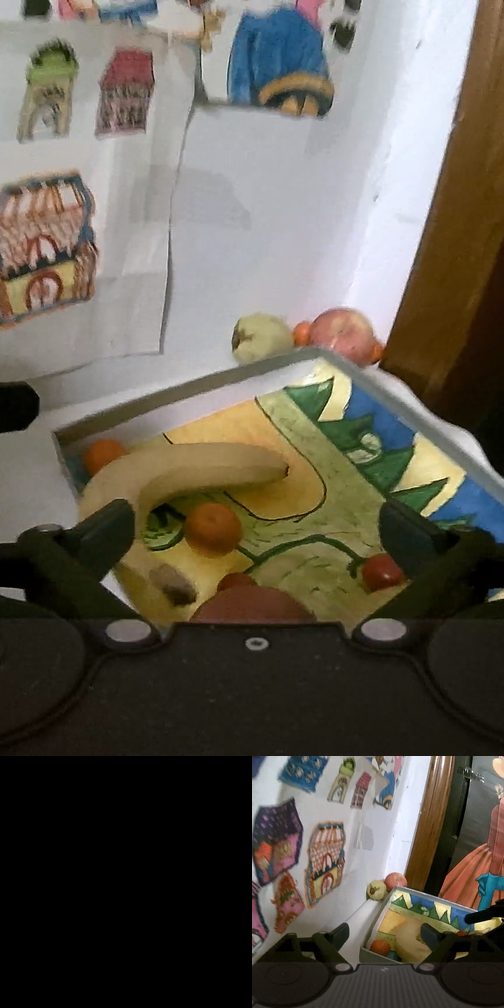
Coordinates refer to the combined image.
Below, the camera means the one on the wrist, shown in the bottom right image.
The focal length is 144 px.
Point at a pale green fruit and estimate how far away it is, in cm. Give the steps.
Position in the image: (376, 889)
Opposite edges: (375, 900), (377, 879)
Size in the image = √((377 - 375)² + (900 - 879)²) = 21 px
Actual size ≈ 5.4 cm
Distance from the camera = focal length × actual size / size in the image = 144 × 5.4 / 21 = 37.0 cm
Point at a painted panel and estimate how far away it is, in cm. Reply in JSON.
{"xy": [499, 842], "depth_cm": 51.1}
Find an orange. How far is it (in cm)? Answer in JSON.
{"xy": [380, 946], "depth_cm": 20.8}
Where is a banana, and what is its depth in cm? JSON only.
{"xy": [409, 940], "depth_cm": 20.1}
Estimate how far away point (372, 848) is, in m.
0.32
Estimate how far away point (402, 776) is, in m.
0.32
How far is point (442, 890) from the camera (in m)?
0.69
